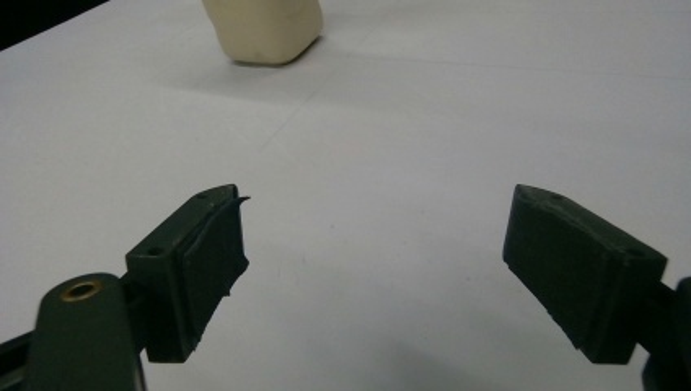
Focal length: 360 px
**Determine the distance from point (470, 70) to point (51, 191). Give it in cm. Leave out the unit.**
30.6

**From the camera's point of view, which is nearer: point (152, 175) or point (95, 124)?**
point (152, 175)

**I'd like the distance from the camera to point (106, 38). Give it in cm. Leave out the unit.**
45.1

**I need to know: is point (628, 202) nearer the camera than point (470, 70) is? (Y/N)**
Y

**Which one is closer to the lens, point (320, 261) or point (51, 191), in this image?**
point (320, 261)

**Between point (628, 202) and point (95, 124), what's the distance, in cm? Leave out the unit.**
36.8

